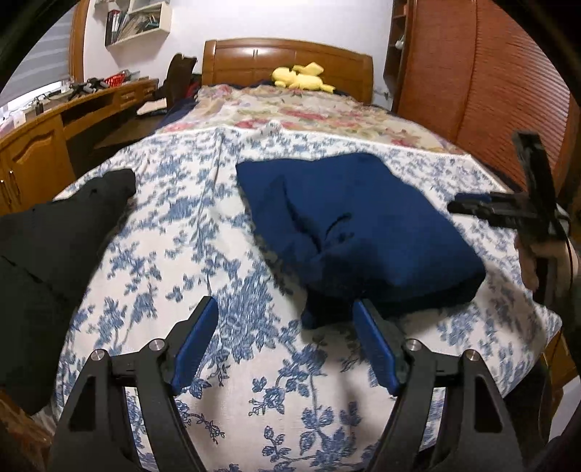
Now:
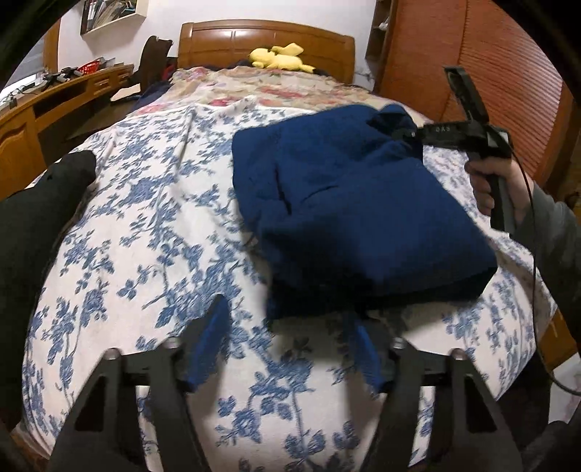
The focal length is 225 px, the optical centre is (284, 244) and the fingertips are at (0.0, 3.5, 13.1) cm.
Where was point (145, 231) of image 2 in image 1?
[187, 246]
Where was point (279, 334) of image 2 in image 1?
[302, 332]
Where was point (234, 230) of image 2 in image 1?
[265, 250]
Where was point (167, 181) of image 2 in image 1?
[206, 203]
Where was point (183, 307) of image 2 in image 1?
[225, 306]
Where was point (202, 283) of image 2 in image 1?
[241, 288]
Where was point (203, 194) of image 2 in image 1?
[237, 216]
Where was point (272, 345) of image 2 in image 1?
[296, 341]
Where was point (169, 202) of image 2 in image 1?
[209, 223]
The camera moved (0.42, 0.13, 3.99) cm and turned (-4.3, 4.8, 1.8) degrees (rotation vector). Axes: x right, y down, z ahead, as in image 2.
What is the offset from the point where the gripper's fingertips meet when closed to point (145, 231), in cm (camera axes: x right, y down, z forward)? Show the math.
Same point in image 1: (187, 246)
Lens distortion: too large to triangulate
Depth ≈ 17.7 cm
Right of the camera ≈ -12.8 cm
Down from the camera ≈ -1.2 cm
Offset = (right, down, depth) − fingertips = (-12.8, -1.2, 17.7) − (0.0, 3.5, 13.1) = (-12.8, -4.7, 4.6) cm
Is that point where the fingertips would close? no
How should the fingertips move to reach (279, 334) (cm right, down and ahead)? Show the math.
Same point in image 1: (302, 332)
Lens distortion: small
With the camera's turn undone = (302, 332) rotated by (4.3, -4.8, -1.8) degrees = (285, 312)
Disparity in y = 312 − 334 = -22 px
Pixels from centre = 312 − 244 = 68 px
Depth = (focal length × move down − pixels from centre × move ahead) ÷ disparity = (225 × 0.13 − 68 × 3.99) ÷ (-22) = (29.25 − 271.32) ÷ (-22) = -242.07 ÷ (-22) = 11.0 cm
Right of the camera ≈ -0.3 cm
Down from the camera ≈ 4.7 cm
Offset = (right, down, depth) − fingertips = (-0.3, 4.7, 11.0) − (0.0, 3.5, 13.1) = (-0.3, 1.2, -2.1) cm
Is that point where the fingertips would close? yes
